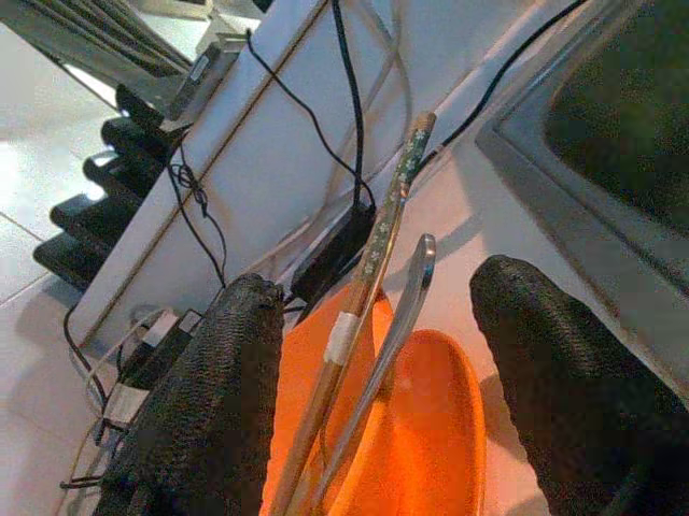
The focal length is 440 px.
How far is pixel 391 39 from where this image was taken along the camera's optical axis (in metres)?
0.432

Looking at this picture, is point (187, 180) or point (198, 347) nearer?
point (198, 347)

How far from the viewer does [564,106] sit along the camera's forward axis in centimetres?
34.4

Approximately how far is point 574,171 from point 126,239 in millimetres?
532

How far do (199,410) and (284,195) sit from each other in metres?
0.474

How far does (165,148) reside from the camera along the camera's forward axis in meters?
0.572

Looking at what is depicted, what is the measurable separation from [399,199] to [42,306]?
28.43 inches

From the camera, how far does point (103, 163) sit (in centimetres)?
60.2

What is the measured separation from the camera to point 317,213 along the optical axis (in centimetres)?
52.8

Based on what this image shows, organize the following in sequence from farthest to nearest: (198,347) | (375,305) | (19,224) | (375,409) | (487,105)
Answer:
(19,224) → (487,105) → (375,305) → (375,409) → (198,347)

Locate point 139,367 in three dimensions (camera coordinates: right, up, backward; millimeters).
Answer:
(-271, -140, -559)

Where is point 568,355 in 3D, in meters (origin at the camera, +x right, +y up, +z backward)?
(0.035, -0.015, -0.068)

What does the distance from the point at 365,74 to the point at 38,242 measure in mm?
661

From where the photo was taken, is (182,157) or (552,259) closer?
(552,259)

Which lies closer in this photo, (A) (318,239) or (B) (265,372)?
(B) (265,372)

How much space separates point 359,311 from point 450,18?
0.370 meters

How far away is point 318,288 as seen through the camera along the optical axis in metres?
0.510

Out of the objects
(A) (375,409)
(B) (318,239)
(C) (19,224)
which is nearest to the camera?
(A) (375,409)

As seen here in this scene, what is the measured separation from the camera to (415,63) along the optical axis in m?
0.447

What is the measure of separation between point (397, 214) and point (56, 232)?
2.713 feet

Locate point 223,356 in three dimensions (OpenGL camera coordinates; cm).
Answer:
(-2.0, -1.6, -7.0)

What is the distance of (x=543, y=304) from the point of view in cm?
7.7

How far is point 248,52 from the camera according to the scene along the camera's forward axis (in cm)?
44.6
